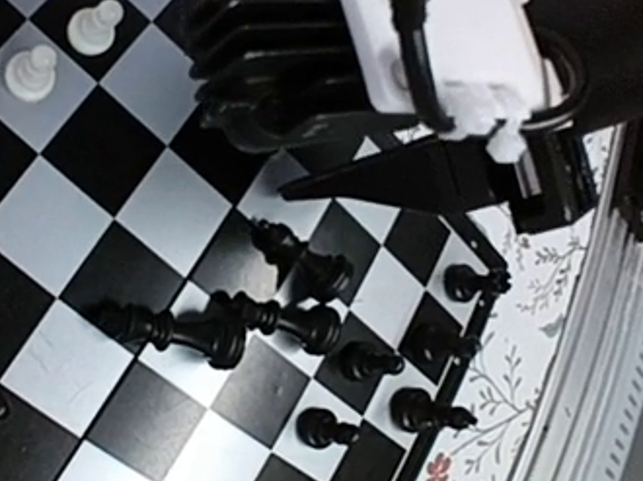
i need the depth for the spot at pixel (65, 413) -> The spot at pixel (65, 413) sits about 0.189 metres away.
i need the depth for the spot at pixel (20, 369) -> The spot at pixel (20, 369) sits about 0.181 metres away.
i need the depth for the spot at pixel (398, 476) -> The spot at pixel (398, 476) sits about 0.271 metres away.
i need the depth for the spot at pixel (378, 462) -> The spot at pixel (378, 462) sits about 0.265 metres away.
